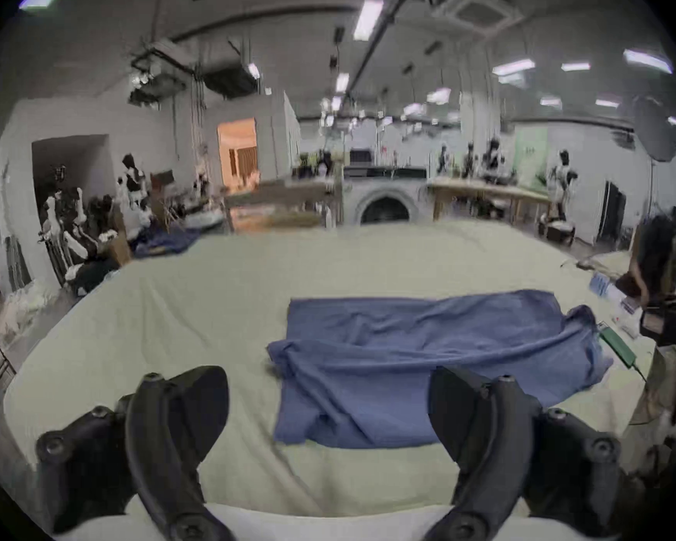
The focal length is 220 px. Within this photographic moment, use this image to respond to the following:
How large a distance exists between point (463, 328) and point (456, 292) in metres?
0.18

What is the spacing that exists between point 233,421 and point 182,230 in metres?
4.34

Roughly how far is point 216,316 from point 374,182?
1.21 metres

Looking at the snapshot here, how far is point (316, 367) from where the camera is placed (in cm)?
31.8

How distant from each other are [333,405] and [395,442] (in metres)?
0.10

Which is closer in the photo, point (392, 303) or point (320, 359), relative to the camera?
point (320, 359)

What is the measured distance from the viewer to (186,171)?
4417 millimetres

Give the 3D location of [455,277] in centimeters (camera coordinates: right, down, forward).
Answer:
(35.0, 2.3, 59.8)

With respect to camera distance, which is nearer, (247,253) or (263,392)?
(263,392)

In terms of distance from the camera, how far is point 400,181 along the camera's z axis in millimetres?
1320

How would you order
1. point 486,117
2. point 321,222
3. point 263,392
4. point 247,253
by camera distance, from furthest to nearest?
1. point 486,117
2. point 321,222
3. point 247,253
4. point 263,392

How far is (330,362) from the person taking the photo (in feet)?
1.07

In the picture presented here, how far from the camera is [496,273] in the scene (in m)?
0.61

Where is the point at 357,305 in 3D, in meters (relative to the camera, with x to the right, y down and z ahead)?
(0.040, 0.074, 0.455)

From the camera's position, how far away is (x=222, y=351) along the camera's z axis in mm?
342

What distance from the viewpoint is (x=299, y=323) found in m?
0.41

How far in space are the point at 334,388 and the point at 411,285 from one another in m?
0.37

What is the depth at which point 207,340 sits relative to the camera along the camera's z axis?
36.1 cm

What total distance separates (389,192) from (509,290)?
1.02 m

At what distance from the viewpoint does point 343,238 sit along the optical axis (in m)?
0.95

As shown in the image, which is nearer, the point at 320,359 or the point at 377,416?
the point at 377,416

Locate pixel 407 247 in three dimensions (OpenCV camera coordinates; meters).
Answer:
(0.267, -0.087, 0.823)

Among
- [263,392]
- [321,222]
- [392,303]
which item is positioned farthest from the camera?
[321,222]
